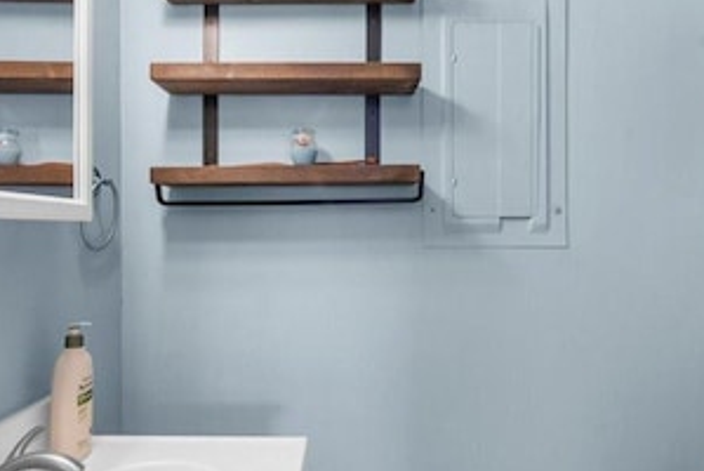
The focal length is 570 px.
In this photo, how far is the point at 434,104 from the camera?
1.38 m

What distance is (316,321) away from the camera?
54.9 inches

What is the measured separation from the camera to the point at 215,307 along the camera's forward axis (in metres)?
1.40

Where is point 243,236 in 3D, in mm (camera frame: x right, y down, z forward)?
(-263, 2, 1393)

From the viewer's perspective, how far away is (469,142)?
1.39 m

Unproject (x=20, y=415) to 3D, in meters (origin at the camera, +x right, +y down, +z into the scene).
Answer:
(-0.55, 0.30, 0.95)

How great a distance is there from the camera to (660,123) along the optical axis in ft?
4.58

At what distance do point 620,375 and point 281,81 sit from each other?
107cm

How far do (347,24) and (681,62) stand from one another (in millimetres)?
827

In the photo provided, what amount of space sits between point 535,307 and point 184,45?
107cm

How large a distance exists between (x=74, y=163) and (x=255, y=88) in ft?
1.45

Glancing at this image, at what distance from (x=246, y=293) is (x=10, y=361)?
1.76ft

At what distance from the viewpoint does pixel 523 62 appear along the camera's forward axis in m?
1.38

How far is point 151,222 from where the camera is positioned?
1396 millimetres

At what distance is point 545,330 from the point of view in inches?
55.1

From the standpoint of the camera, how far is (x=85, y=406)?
1002mm

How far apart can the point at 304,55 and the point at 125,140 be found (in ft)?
1.59

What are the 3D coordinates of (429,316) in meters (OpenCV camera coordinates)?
(0.19, 0.20, 1.39)
